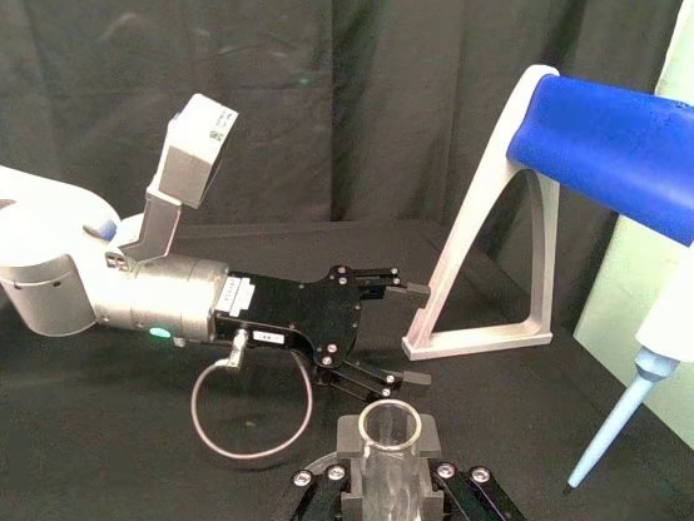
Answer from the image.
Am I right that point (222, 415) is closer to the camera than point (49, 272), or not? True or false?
False.
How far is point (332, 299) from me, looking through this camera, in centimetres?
34.9 centimeters.
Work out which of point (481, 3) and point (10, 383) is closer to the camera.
Point (10, 383).
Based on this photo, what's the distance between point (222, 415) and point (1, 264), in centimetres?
19.6 centimeters.
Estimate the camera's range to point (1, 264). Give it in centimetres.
29.9 centimeters.
